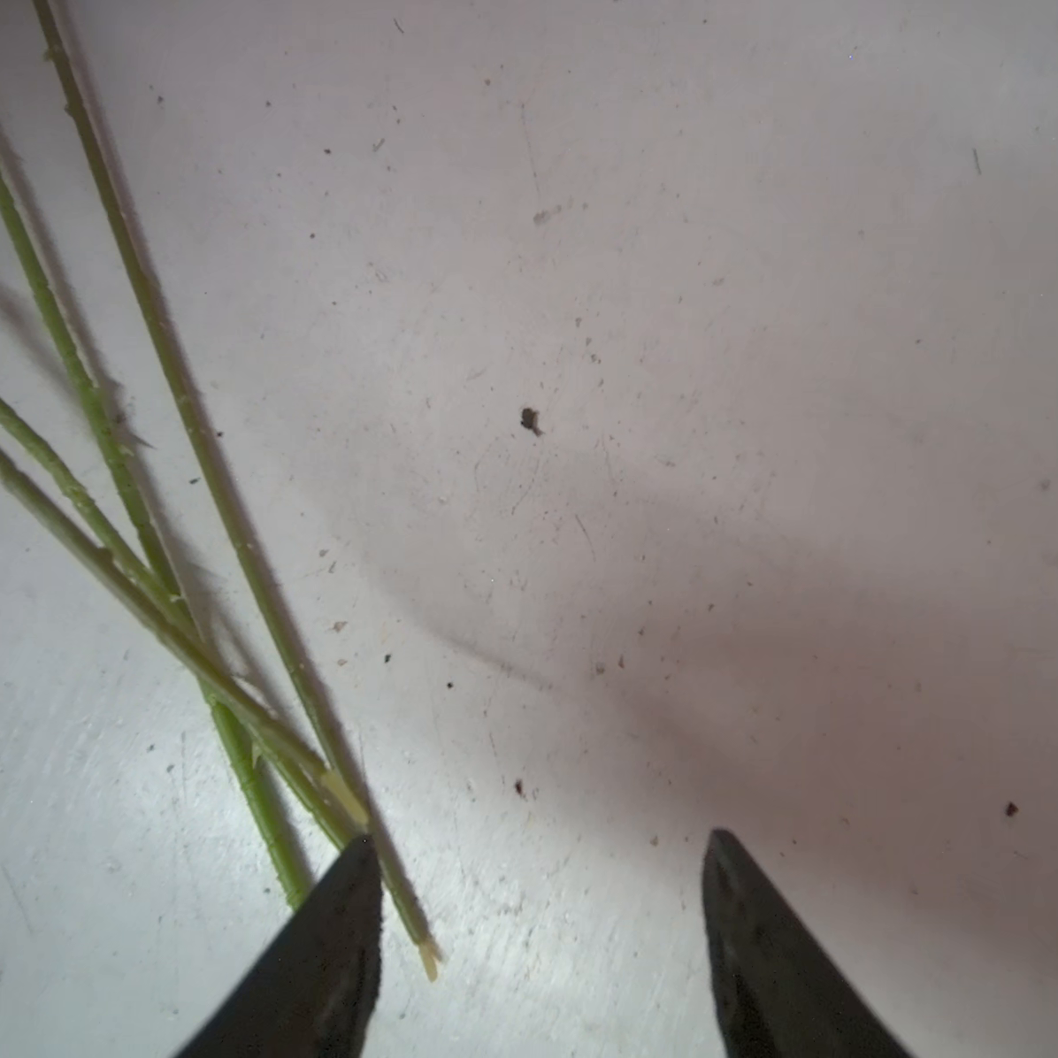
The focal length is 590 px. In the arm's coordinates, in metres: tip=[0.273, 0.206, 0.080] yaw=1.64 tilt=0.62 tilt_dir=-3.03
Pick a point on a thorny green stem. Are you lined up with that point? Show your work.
Thorny green stem: pixel (235, 742)
Spot straight below the gripper: (556, 763)
Gap right in the picture ≈ -0.088 m
Gap up in the picture ≈ 0.004 m
Picture right, in the arm's axes = (cos(yaw), sin(yaw)) = (cos(1.64), sin(1.64)) = (-0.069, 0.998)
Picture up, in the arm's axes = (-sin(yaw), cos(yaw)) = (-0.998, -0.069)
Move = gap right × picture right + gap up × picture up = -0.088 × (-0.069, 0.998) + 0.004 × (-0.998, -0.069) = (0.002, -0.088) m
Goal = tip + move = (0.273, 0.206) + (0.002, -0.088) = (0.275, 0.118) m
Distance to move = √(0.002² + (-0.088)²) = 0.088 m
Lined up (within 0.02 m)? 0.088 ≥ 0.02, so no
